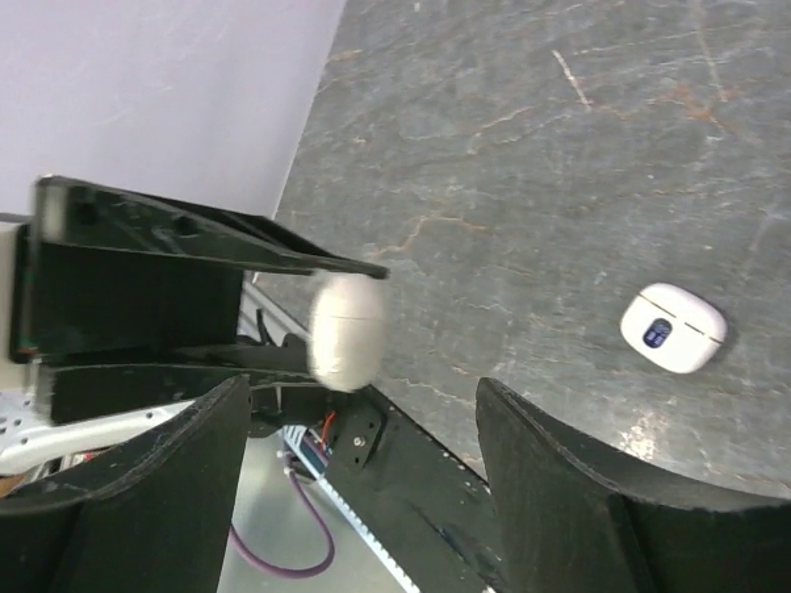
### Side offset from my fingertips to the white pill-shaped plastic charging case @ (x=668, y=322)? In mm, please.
It comes to 179 mm to the right.

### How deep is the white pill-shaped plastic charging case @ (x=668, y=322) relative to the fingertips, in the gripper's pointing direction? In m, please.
Around 0.110 m forward.

